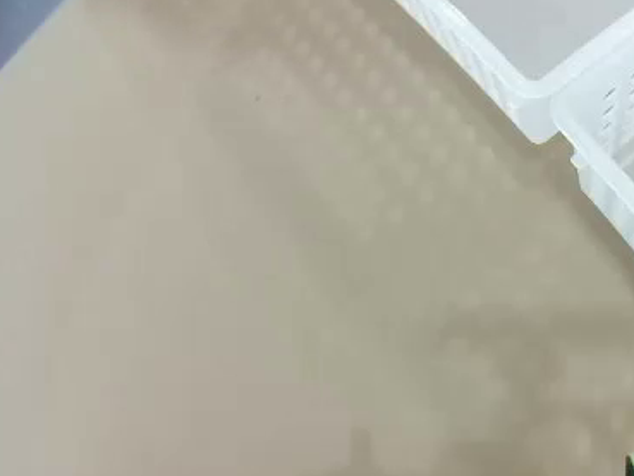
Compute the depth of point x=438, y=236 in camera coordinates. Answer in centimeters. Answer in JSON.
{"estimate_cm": 25.1}
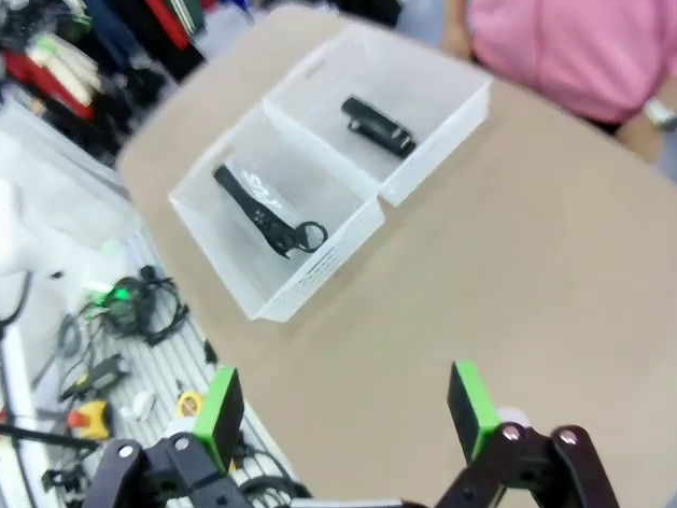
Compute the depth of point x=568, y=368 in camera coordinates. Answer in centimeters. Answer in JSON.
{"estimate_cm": 35.5}
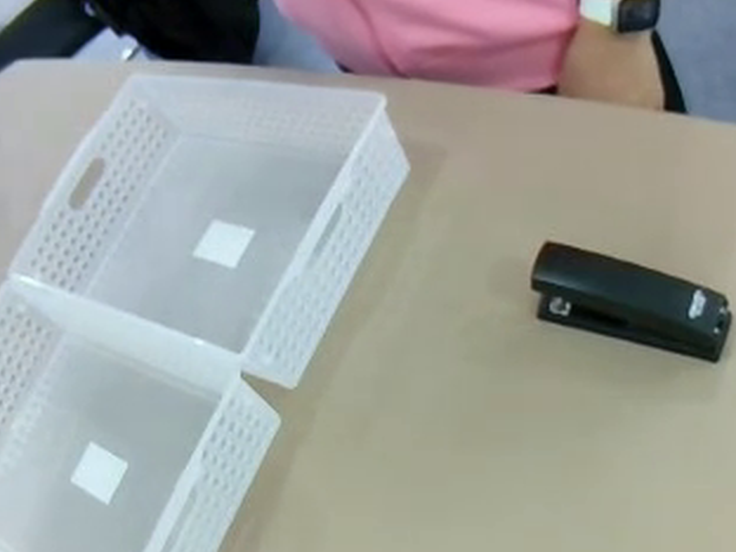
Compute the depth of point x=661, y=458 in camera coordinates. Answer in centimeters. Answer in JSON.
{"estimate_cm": 45.6}
